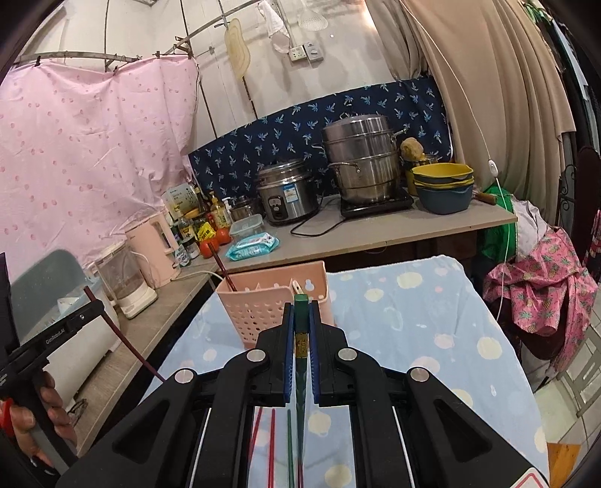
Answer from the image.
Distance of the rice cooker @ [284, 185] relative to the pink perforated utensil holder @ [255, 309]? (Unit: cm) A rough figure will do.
approx 66 centimeters

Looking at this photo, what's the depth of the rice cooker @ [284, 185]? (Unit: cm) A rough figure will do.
Roughly 92 centimeters.

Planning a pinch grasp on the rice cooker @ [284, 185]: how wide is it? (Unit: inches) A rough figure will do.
Something like 9 inches.

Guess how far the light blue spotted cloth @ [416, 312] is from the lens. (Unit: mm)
It's about 396 millimeters away.

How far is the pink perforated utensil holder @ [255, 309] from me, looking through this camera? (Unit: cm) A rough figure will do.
Roughly 37 centimeters.

